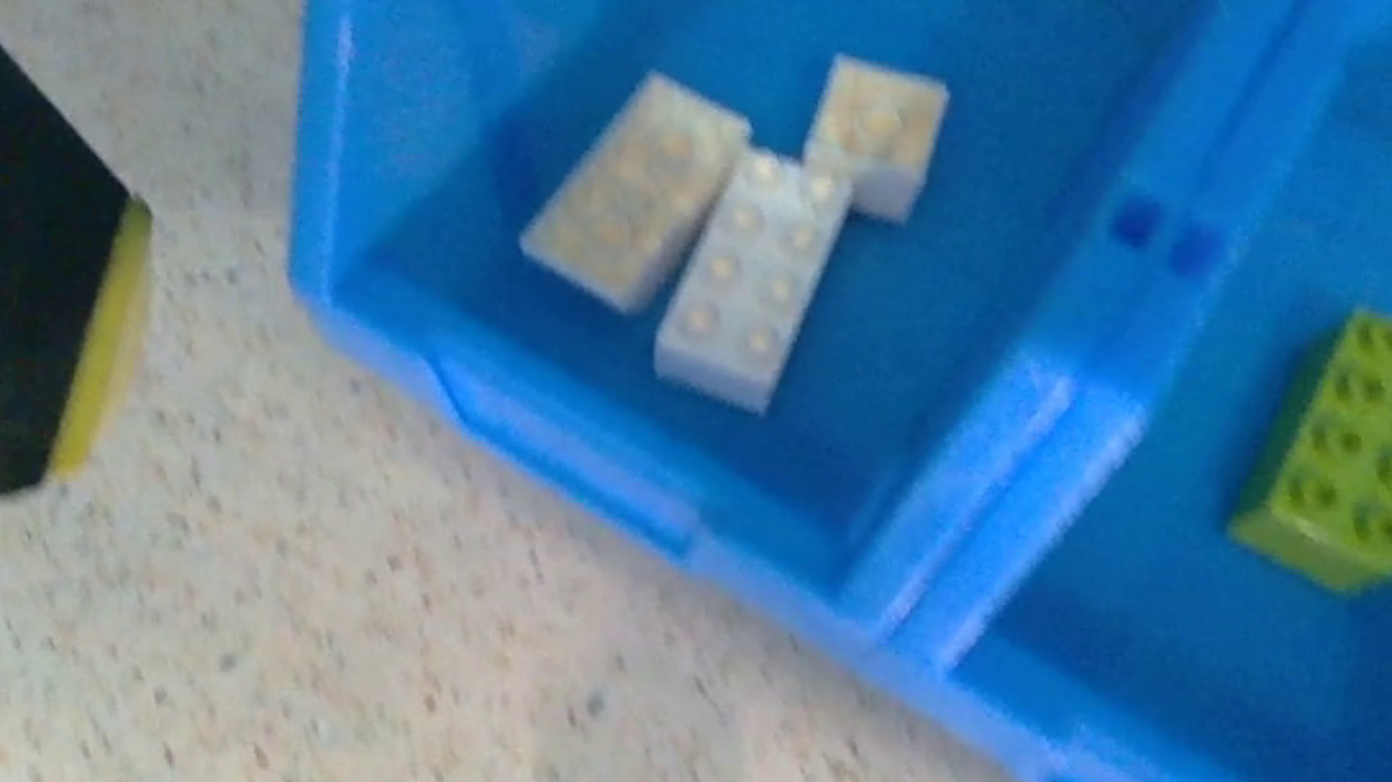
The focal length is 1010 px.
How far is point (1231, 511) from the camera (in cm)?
25.6
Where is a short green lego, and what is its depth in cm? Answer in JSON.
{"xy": [1321, 511], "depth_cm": 23.5}
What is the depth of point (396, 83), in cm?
20.4
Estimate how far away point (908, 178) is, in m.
0.262
